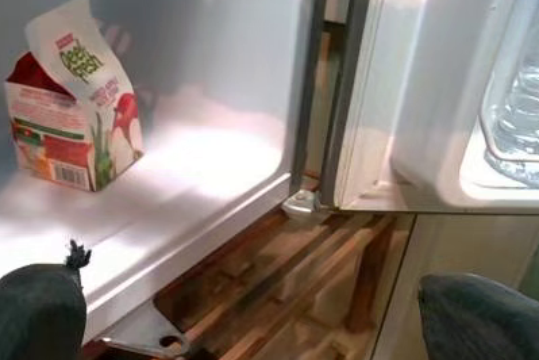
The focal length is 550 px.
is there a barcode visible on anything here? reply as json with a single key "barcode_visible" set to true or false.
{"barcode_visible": true}
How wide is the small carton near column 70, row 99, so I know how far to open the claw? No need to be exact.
The small carton near column 70, row 99 measures 9 cm across.
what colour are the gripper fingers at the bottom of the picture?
dark grey or black
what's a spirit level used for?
it's used to check whether a surface is perfectly horizontal or vertical.
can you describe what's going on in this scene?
the camera is looking into an open fridge, with a mostly white carton standing on a pale surface inside. the door on the right has a clear plastic bottle in it, and there's a wooden slatted surface below. two dark gripper fingers show at the bottom corners.
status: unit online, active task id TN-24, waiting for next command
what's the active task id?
TN-24
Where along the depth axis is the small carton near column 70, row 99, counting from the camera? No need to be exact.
The distance between the lens and the small carton near column 70, row 99 is 33 cm.
